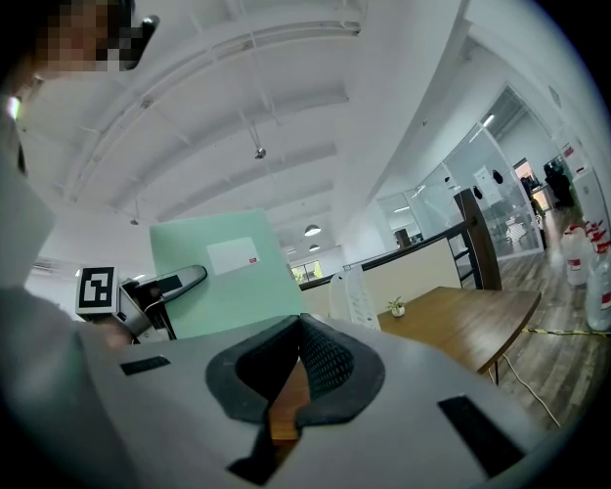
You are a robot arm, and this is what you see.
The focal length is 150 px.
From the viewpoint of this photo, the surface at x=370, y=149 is 1.986 m away.
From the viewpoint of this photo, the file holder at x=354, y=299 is 0.426 m away.
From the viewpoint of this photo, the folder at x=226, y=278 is 0.230 m away.
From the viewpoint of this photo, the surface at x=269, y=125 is 2.000 m away.
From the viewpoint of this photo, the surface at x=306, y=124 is 2.332 m away.
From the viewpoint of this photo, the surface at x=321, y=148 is 3.030 m away.
